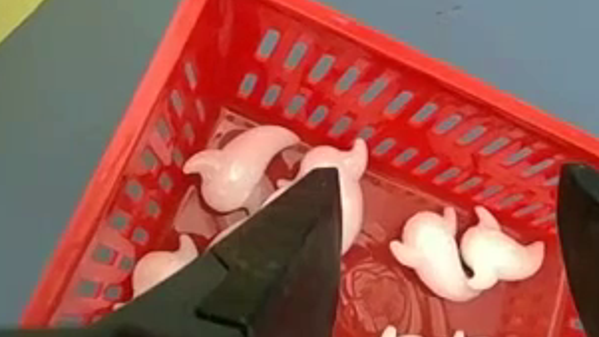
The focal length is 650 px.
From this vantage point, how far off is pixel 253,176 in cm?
18.1 centimeters.
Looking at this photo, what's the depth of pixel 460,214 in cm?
19.6 centimeters.
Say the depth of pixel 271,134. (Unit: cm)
18.5 centimeters.
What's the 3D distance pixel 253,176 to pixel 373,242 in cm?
3.9 centimeters.
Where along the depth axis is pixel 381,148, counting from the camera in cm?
18.4 centimeters.
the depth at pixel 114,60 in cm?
18.7 centimeters.
